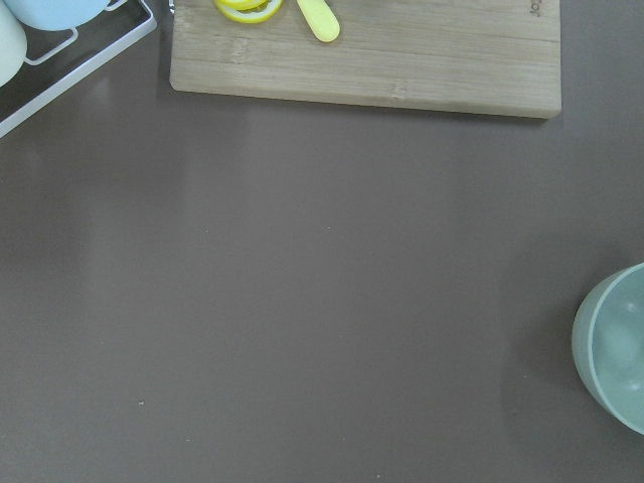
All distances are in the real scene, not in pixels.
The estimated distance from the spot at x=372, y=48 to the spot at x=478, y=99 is 9.8 cm.
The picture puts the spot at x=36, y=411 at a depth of 35.4 cm.
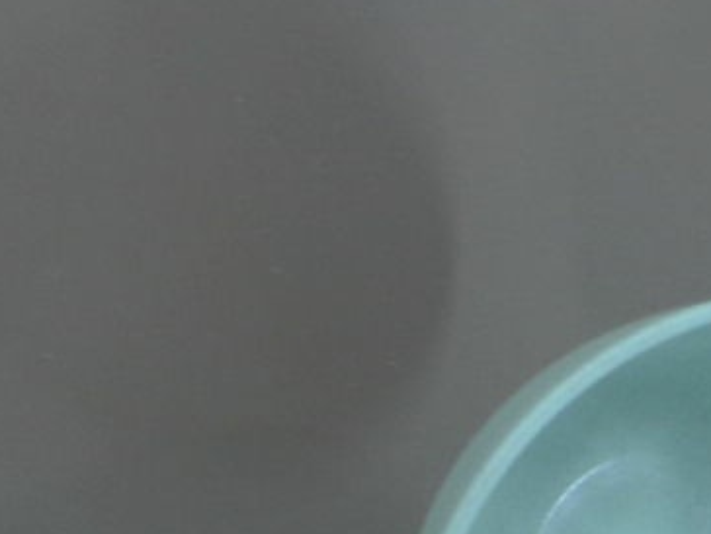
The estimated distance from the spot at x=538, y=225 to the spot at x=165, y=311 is 10.7 cm.
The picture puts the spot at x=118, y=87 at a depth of 23.0 cm.
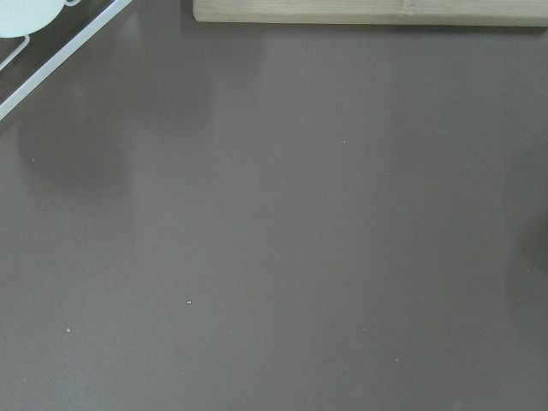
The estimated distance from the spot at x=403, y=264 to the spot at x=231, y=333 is 16.9 cm.
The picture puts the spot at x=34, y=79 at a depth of 34.6 cm.
